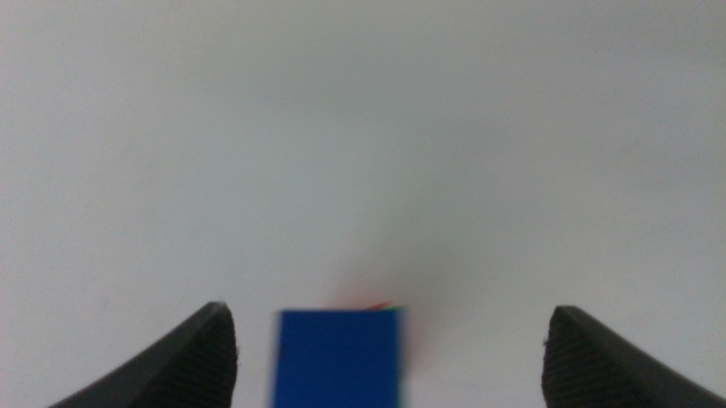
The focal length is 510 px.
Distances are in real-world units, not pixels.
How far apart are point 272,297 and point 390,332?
0.144m

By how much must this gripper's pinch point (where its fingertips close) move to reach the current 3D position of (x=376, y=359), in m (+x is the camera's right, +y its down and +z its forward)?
(-0.001, 0.040, 0.117)

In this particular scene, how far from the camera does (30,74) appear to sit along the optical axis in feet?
1.323

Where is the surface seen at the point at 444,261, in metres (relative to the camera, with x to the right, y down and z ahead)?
(0.058, 0.042, 0.369)

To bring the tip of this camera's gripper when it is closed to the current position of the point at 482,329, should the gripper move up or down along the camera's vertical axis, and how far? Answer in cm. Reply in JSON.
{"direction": "down", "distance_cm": 5.6}

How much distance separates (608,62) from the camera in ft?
1.340

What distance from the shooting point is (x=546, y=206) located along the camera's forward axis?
0.379 metres

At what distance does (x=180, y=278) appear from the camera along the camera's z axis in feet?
1.206

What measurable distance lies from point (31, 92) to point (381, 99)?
0.273 m

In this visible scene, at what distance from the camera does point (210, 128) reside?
0.391 m

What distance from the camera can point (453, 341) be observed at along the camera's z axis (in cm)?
35.4

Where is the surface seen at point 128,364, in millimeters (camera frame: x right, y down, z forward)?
(-40, 27, 88)

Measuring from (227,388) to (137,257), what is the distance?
0.290 m

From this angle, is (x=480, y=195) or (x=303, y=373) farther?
(x=480, y=195)

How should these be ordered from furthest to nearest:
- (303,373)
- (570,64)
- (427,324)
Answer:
(570,64) > (427,324) > (303,373)

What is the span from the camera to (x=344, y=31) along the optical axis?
42.1 centimetres

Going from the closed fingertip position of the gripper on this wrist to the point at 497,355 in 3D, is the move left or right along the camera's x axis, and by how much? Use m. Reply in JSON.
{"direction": "right", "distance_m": 0.085}

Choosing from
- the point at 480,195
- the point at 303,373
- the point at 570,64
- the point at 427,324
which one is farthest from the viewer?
the point at 570,64

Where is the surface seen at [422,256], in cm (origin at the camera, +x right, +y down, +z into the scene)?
(4.3, 3.9, 37.0)

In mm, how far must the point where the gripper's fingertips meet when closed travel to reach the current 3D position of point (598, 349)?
44

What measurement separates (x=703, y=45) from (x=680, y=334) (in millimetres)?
230

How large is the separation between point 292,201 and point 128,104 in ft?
0.488

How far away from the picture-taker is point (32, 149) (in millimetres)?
392

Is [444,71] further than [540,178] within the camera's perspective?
Yes

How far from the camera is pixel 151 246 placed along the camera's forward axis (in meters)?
0.373
